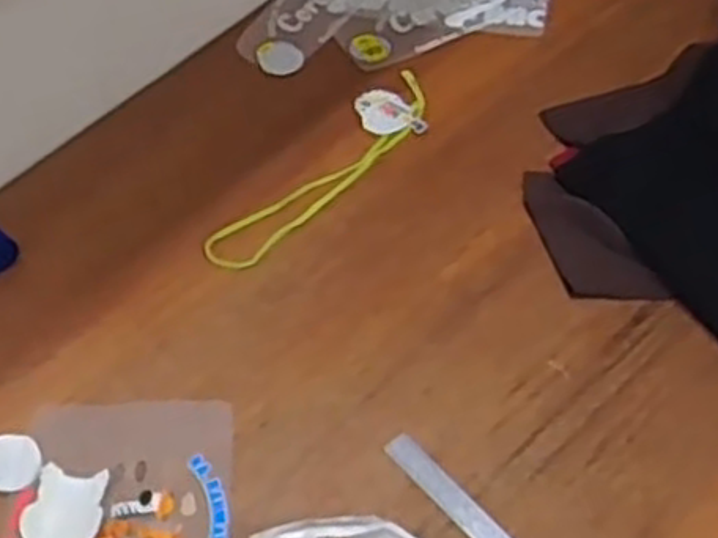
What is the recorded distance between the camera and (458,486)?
2.959 ft

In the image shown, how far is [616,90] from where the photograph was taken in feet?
3.959

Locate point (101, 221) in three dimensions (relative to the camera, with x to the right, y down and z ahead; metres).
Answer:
(-0.283, -0.053, 1.120)

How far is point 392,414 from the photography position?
0.954 m

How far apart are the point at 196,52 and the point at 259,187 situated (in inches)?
10.59

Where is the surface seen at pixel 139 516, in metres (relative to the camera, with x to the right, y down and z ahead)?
(-0.192, 0.217, 0.891)

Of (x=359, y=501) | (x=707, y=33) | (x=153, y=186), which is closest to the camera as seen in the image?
(x=359, y=501)

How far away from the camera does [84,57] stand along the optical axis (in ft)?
3.986

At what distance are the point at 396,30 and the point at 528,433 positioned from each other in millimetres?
604

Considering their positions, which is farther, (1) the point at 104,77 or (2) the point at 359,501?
(1) the point at 104,77

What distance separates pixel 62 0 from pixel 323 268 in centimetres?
45.3

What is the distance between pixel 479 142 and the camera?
1.183 m

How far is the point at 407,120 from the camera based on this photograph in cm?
119.7

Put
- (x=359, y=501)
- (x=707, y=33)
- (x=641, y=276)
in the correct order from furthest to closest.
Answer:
(x=707, y=33), (x=641, y=276), (x=359, y=501)

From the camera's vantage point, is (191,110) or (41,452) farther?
(191,110)

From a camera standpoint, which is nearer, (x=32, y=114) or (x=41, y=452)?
(x=41, y=452)

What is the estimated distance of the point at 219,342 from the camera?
1007 millimetres

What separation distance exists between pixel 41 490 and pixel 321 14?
2.382ft

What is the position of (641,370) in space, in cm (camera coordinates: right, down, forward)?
(26.5, 9.5, 98.1)

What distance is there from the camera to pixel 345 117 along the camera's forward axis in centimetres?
121.4

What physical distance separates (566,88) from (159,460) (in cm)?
64.0

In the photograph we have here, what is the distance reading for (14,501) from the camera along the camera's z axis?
89.8 cm

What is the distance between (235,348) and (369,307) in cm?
13.9
